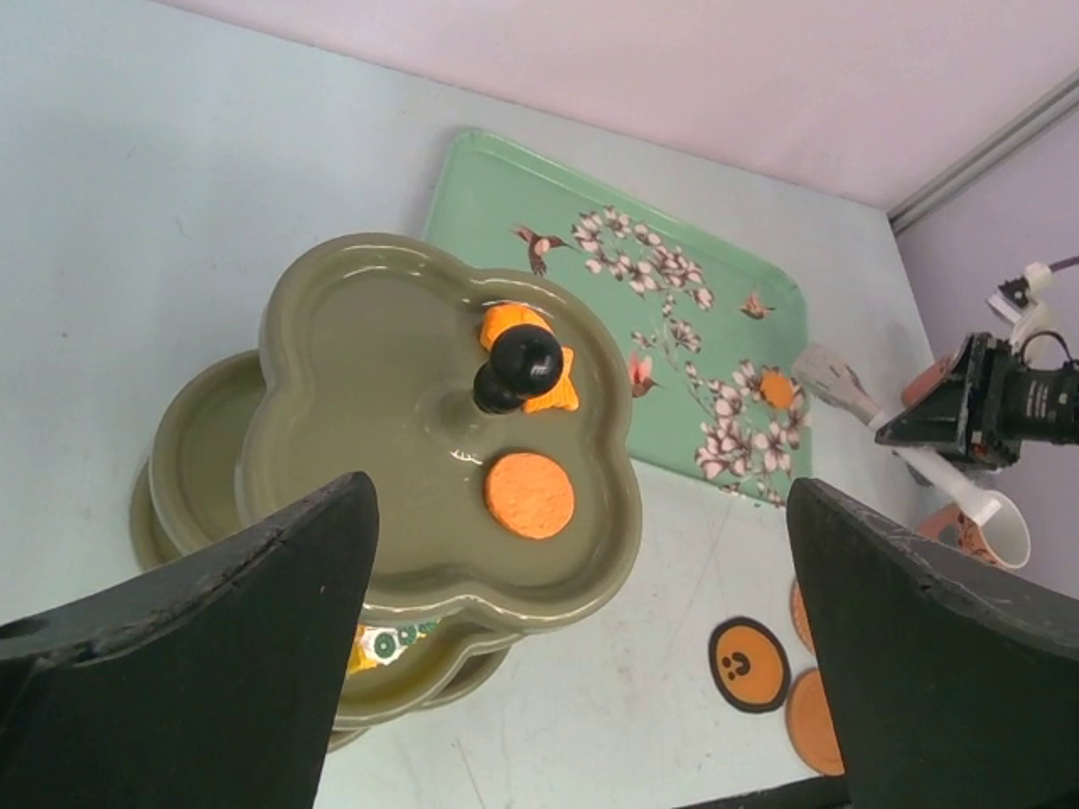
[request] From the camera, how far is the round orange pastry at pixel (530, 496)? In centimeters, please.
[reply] 33.4
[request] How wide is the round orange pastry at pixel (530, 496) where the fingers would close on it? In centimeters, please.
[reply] 4.3
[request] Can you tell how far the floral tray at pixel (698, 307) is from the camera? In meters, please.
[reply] 0.800
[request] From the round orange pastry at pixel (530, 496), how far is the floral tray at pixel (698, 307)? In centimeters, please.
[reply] 51.2
